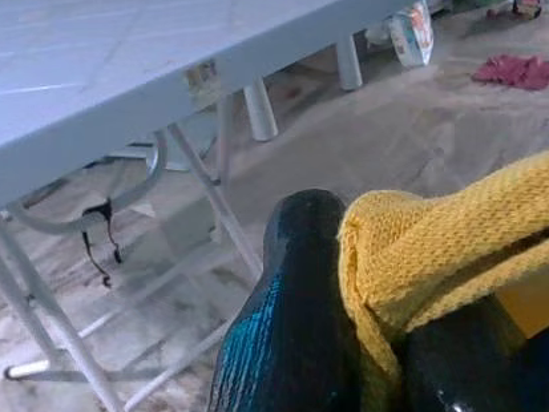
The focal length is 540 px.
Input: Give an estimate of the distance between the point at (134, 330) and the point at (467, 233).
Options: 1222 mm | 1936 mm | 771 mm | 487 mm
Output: 1222 mm
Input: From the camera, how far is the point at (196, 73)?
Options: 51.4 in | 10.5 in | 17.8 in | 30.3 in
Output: 17.8 in
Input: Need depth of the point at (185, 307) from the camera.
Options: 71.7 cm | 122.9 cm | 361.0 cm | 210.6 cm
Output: 122.9 cm
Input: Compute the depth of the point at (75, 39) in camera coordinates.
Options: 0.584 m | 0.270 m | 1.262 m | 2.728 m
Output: 0.584 m
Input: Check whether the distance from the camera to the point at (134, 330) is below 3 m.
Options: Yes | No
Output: Yes
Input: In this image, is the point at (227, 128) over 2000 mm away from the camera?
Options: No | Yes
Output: No
